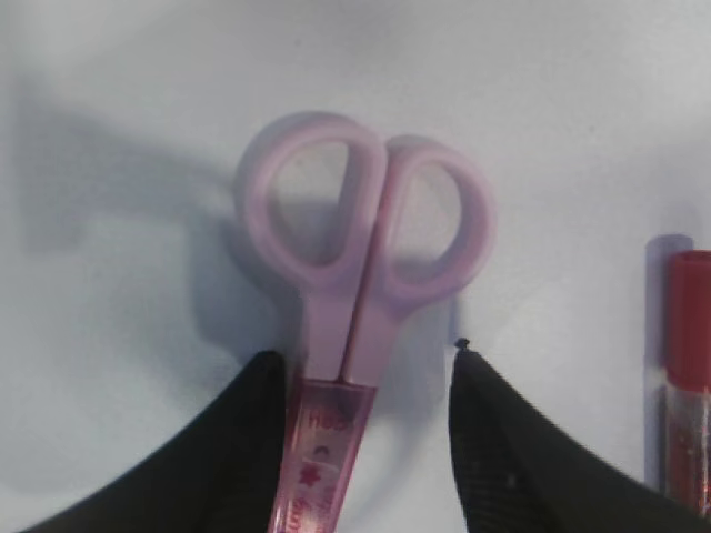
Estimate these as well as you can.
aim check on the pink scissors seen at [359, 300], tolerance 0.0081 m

No

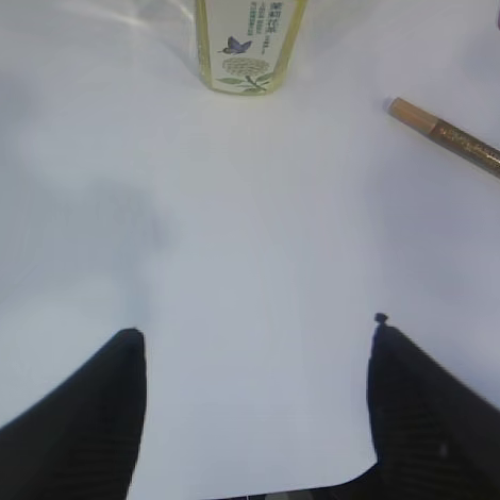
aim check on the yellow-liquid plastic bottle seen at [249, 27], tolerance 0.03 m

No

